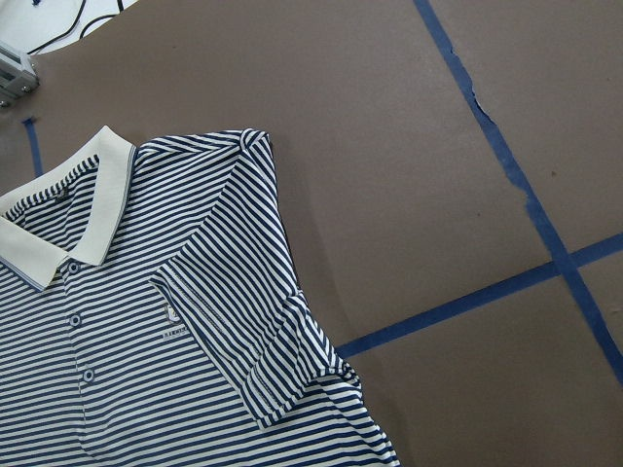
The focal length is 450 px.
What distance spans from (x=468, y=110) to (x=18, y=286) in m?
0.440

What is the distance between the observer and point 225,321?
14.28 inches

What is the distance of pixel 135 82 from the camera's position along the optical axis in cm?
44.7

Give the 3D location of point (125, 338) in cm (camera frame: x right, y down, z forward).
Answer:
(-16.2, 9.2, 38.8)

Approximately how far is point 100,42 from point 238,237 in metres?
0.281

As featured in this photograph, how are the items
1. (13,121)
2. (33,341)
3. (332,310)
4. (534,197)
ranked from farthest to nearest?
(13,121) → (33,341) → (332,310) → (534,197)

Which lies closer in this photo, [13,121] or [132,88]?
[132,88]

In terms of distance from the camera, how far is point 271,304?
13.15 inches

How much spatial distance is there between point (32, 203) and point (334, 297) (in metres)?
0.320

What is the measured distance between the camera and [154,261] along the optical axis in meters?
0.395

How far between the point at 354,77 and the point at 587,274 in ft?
0.735

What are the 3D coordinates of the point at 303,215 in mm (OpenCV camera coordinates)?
(-8, -13, 361)

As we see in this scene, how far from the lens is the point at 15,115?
0.491 m

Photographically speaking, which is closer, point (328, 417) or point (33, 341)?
point (328, 417)

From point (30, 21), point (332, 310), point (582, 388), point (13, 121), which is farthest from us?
point (30, 21)

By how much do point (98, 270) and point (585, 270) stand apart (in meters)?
0.389

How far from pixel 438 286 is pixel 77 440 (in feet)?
1.081

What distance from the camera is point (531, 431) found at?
27.9cm

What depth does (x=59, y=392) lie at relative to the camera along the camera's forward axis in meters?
0.398

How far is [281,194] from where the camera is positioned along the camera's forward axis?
37.2 cm

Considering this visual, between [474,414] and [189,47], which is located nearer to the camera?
[474,414]

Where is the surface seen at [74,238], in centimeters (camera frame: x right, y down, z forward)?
(-22.6, 0.6, 42.6)

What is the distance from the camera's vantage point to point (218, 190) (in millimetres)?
388
